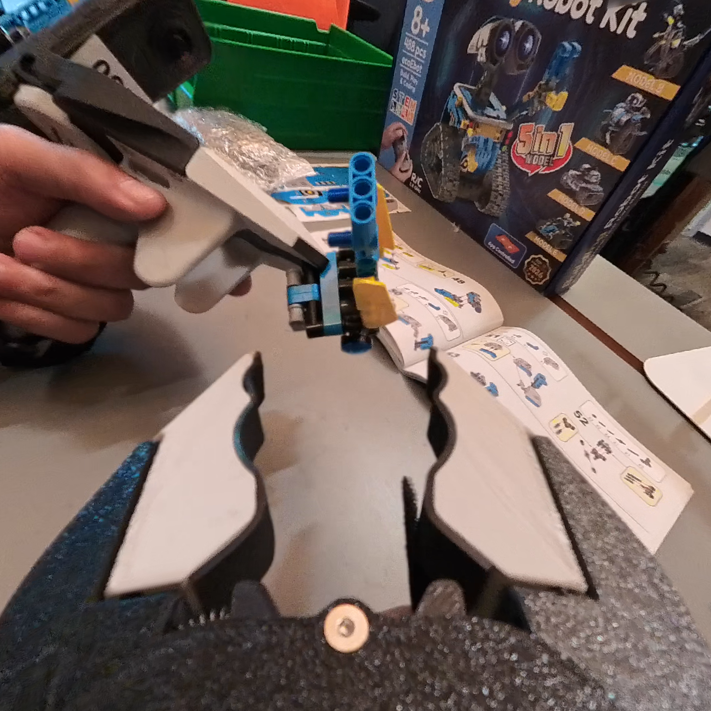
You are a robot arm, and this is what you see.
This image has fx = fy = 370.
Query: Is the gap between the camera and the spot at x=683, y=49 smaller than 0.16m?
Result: no
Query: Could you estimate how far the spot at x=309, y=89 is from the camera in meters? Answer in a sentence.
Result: The camera sees the spot at x=309, y=89 at a depth of 0.480m.
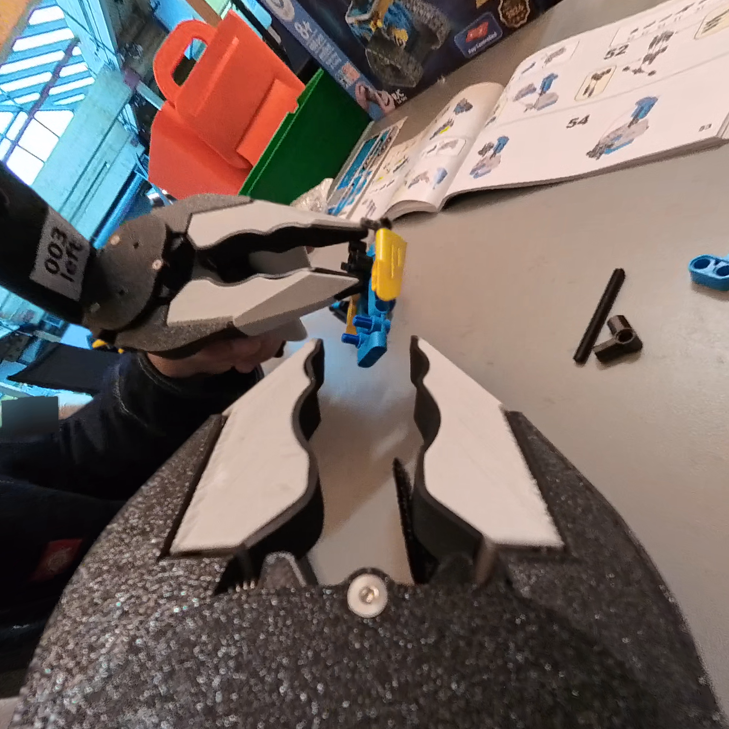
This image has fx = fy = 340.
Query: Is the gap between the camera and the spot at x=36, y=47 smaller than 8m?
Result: yes
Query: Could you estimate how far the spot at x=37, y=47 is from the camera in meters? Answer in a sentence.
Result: The camera sees the spot at x=37, y=47 at a depth of 4.593m.
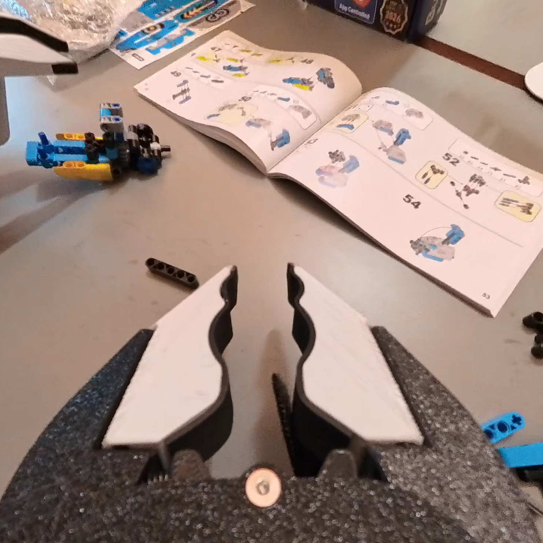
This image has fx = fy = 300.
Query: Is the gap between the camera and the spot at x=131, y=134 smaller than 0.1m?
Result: no
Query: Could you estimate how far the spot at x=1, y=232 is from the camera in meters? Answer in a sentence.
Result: The camera sees the spot at x=1, y=232 at a depth of 0.231m.
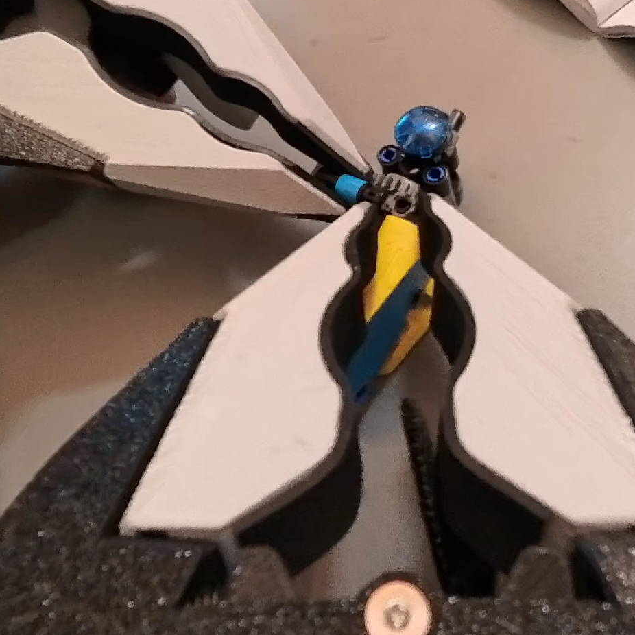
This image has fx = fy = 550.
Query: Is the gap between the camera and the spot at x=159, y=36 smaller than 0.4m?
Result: yes
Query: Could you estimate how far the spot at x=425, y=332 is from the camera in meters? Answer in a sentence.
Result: The camera sees the spot at x=425, y=332 at a depth of 0.171m.
